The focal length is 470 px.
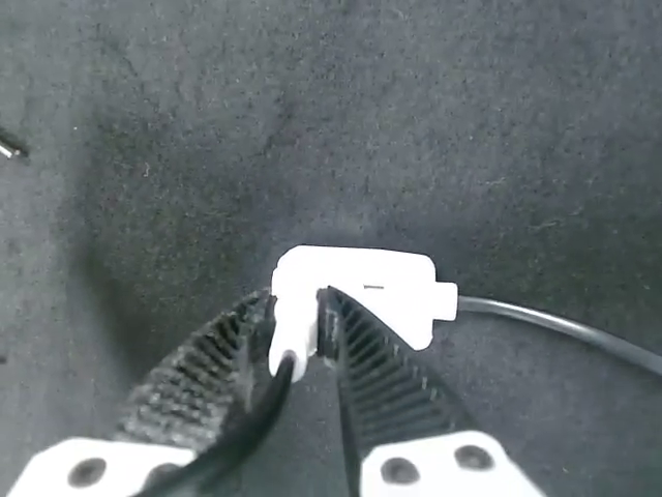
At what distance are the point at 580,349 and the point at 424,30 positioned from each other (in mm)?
112

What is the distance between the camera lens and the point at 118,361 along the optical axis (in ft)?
0.630

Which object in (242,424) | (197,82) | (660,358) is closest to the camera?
(242,424)

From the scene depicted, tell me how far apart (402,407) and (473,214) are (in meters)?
0.080

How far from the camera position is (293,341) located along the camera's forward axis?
0.393ft

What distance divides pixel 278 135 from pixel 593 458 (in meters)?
0.150

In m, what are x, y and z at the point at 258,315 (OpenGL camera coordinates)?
(-0.017, -0.018, -0.117)

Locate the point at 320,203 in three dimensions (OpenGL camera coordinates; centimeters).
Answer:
(-0.2, 1.3, -16.3)

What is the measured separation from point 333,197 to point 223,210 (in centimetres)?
4.1

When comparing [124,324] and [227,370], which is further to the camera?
[124,324]

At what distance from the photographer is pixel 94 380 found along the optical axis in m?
0.196

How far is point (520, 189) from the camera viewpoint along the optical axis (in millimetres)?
147

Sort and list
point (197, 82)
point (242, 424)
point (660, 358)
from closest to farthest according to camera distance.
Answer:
point (242, 424) < point (660, 358) < point (197, 82)

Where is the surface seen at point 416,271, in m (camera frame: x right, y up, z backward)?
(0.028, -0.009, -0.142)

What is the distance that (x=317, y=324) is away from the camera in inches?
5.13

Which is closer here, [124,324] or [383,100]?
[383,100]

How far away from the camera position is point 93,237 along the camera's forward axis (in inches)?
7.33

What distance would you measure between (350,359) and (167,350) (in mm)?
107

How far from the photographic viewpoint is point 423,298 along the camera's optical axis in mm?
142

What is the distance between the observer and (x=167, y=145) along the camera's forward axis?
0.567ft

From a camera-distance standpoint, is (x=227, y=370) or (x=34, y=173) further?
(x=34, y=173)

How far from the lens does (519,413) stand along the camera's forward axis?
0.158 metres

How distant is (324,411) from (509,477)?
10.8 cm
